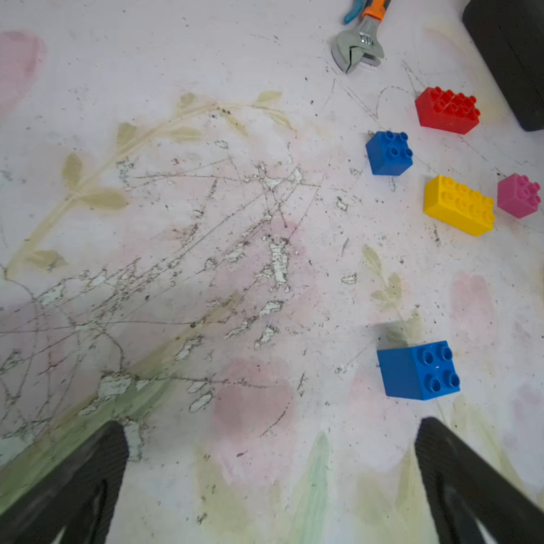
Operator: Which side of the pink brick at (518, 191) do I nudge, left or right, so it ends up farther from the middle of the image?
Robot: left
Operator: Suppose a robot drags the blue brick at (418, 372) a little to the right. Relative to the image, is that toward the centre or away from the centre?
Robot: away from the centre
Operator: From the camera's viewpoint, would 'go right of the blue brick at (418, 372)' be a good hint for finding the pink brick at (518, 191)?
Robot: yes
